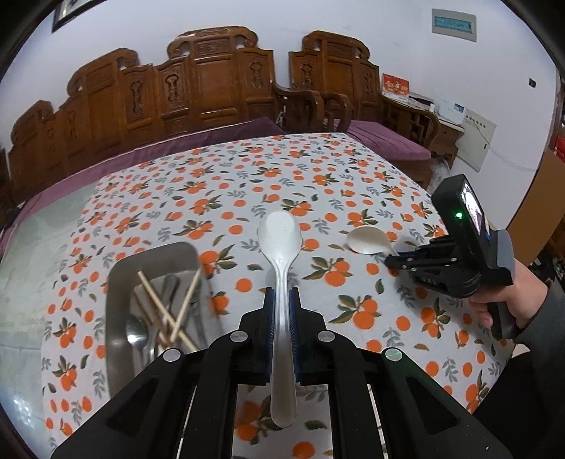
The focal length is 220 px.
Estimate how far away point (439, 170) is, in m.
1.33
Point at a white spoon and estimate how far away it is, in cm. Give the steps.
Position in the image: (367, 239)
Opposite edges: (372, 225), (372, 254)
Span in pixels = 254 − 225 = 29 px
Physical span ≈ 4.2 cm
Depth = focal length × physical span ÷ span in pixels = 220 × 4.2 ÷ 29 = 31.9 cm
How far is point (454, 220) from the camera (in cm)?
15.1
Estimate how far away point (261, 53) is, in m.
0.92
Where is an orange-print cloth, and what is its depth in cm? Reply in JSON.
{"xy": [208, 196], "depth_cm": 39.6}
